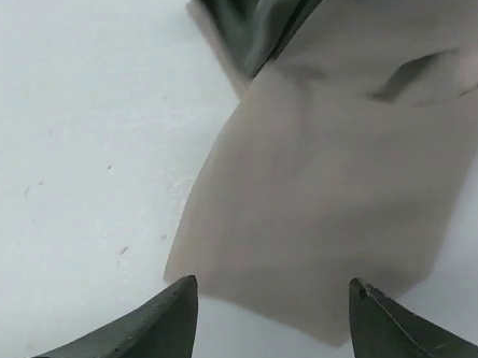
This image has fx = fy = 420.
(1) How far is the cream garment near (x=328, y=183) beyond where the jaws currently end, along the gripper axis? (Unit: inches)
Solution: 2.7 inches
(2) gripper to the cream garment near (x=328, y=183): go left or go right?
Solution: right
